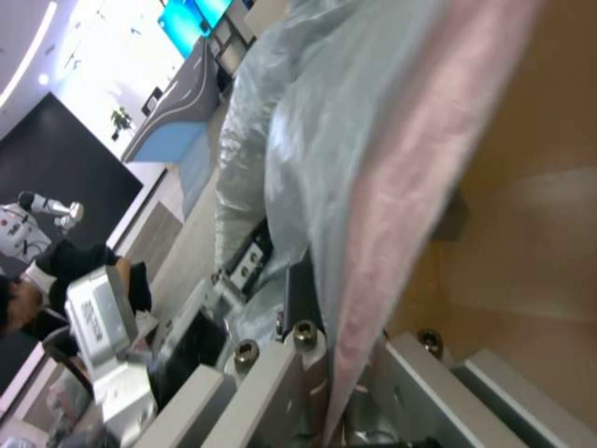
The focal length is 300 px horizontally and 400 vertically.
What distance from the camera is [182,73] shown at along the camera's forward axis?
184.27 inches

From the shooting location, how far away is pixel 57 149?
14.378 feet

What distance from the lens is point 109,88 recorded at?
4693 mm

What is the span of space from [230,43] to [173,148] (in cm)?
163.8

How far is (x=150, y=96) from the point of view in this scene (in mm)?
4901

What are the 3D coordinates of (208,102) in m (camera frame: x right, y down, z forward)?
(-1.474, -1.505, 4.902)

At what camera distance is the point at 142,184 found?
16.597ft

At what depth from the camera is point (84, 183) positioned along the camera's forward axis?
4531mm

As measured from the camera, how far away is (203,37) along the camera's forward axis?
4787mm

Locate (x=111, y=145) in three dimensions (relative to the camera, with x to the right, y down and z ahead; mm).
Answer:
(-3026, -983, 4842)

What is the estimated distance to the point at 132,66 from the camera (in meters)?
4.734

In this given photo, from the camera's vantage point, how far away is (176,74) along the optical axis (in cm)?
466.2

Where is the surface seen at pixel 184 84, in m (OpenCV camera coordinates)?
(-1.786, -1.658, 4.704)
